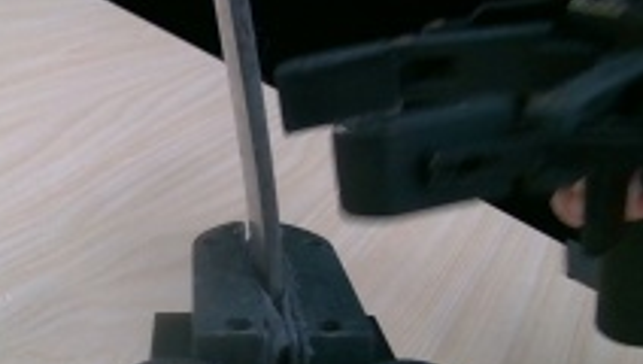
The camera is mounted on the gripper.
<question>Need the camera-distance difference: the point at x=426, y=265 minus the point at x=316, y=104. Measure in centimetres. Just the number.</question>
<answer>14.8</answer>
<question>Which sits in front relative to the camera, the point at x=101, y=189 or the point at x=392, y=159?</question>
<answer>point at x=392, y=159</answer>
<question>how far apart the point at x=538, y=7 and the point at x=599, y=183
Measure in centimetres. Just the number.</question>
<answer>8.4</answer>
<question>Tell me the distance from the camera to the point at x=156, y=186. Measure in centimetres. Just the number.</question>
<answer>33.4</answer>
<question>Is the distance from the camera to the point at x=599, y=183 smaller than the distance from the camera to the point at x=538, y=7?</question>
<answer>Yes.</answer>
